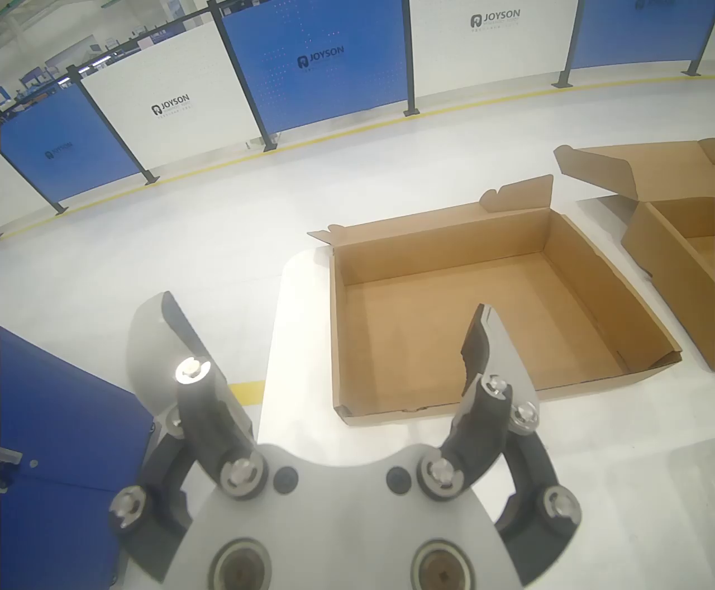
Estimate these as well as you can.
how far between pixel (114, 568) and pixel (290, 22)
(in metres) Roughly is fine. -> about 3.44 m
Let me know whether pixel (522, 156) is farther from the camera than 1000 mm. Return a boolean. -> true
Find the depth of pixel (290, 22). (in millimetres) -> about 2045 mm
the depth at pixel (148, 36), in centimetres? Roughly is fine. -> about 203 cm
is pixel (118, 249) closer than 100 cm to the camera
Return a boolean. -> false
